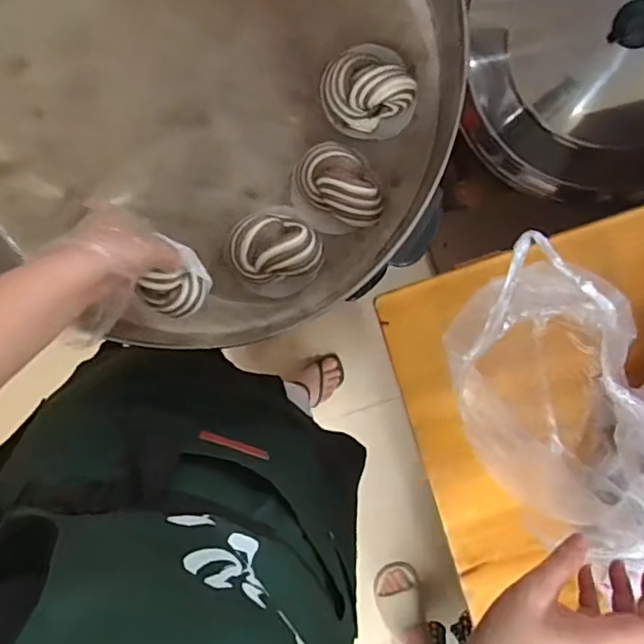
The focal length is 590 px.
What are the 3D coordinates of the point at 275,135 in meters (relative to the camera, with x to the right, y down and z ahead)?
(-0.049, -0.194, 0.610)

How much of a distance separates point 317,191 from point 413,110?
129 millimetres

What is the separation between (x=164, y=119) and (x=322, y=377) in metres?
0.864

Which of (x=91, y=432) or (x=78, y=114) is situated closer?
(x=91, y=432)

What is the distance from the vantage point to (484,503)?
2.125 feet

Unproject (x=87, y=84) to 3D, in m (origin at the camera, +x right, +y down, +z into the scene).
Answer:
(-0.236, -0.239, 0.590)

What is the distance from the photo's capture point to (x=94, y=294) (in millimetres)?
457

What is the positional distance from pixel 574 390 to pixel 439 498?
18.9 cm

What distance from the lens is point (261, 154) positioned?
0.612 metres

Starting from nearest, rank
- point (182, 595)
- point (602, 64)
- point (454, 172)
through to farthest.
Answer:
point (182, 595) → point (602, 64) → point (454, 172)

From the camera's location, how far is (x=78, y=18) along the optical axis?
1.931 ft

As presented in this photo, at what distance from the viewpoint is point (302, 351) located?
145.5 cm

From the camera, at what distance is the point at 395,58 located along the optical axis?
0.605 meters

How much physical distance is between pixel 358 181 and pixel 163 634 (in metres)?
0.461

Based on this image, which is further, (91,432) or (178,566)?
(91,432)

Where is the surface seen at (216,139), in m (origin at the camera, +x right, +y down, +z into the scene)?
(-0.109, -0.189, 0.607)

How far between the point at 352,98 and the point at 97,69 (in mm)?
258

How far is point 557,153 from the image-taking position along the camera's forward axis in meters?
1.013

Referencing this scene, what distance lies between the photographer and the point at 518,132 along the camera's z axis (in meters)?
1.018

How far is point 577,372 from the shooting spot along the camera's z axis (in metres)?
0.634

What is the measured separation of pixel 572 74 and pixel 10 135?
83.5 centimetres

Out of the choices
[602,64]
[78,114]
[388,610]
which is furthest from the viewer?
[388,610]
